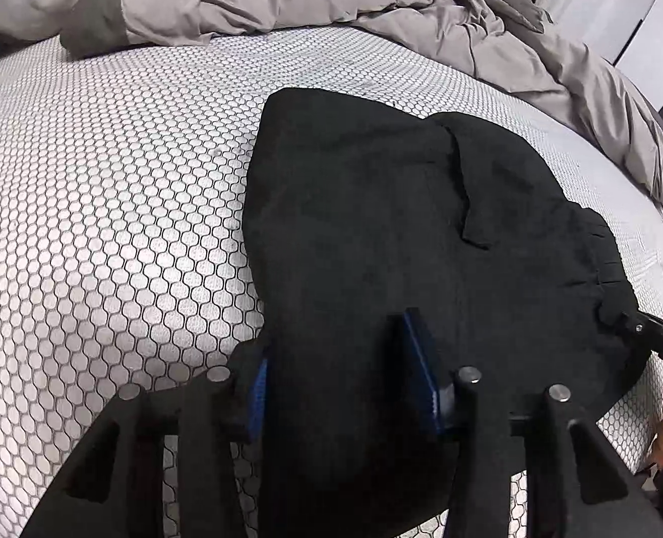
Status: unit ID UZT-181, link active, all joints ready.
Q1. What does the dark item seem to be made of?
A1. Soft fabric

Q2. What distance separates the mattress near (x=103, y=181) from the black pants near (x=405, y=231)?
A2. Roughly 19.5 centimetres in a straight line.

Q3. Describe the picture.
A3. Black gripper jaws are at a dark folded garment lying on a white surface with a honeycomb pattern, with bunched grey-beige fabric behind it.

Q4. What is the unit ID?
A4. UZT-181

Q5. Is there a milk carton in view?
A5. No, there is no milk carton in view.

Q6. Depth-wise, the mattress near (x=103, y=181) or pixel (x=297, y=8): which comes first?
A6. That's the mattress near (x=103, y=181).

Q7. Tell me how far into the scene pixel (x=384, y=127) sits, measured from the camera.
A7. Maybe 19.5 centimetres.

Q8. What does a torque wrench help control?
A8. How tightly a bolt is turned

